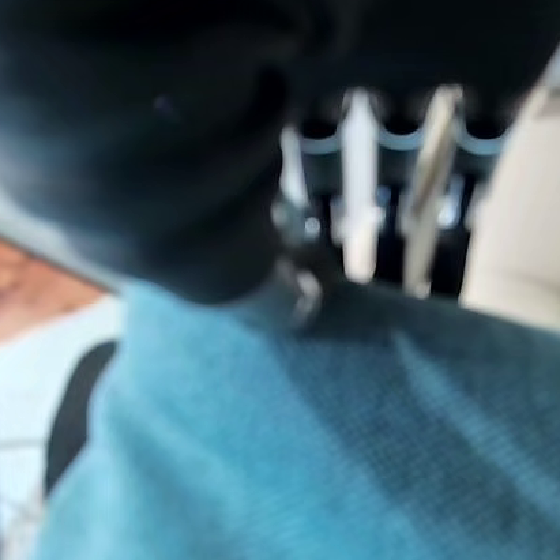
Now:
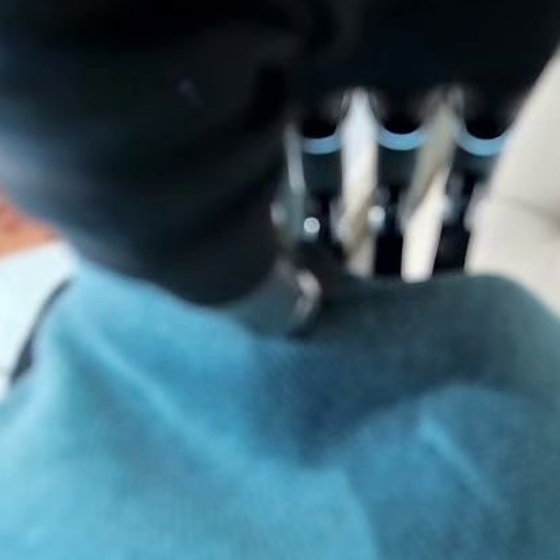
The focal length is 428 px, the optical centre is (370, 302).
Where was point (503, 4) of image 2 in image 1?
on the gripper
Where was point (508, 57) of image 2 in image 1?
on the gripper
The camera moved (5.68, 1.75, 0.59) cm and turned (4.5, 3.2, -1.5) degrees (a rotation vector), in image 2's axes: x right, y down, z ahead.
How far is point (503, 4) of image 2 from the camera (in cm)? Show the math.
Same point in image 1: it moves with the camera, so can't triangulate
Depth by eye: about 6.2 cm
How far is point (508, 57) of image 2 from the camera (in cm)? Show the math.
Same point in image 1: it moves with the camera, so can't triangulate
Depth by eye: about 7.0 cm
